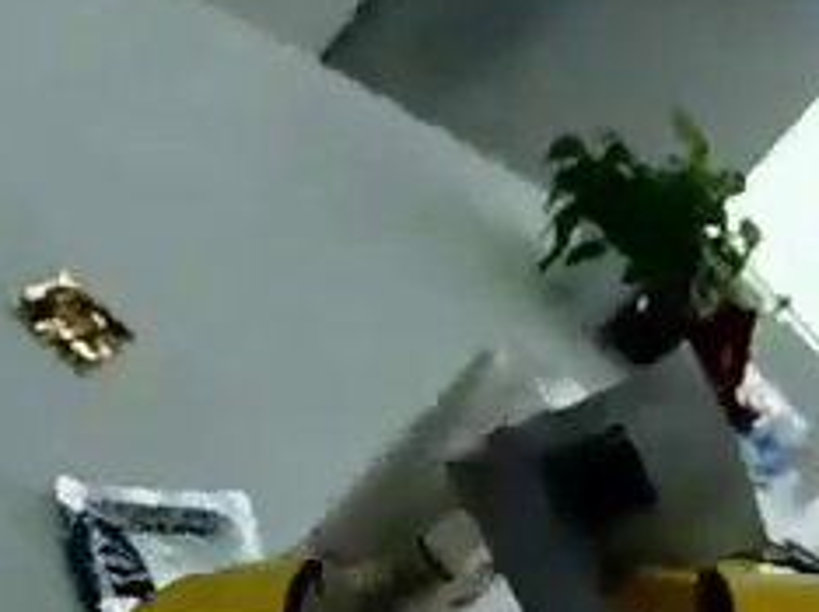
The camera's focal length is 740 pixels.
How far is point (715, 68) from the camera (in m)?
2.798
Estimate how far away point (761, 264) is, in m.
2.576
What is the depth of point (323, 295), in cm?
64.7
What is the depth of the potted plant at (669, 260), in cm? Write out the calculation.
True size: about 32.8 cm
Endpoints: (544, 255), (747, 264)
Size in the image = sqrt((747 - 544)^2 + (264 - 255)^2) = 203 px
Distance from the camera = focal length * true size / size in the image = 740 * 32.8 / 203 = 119.6 cm
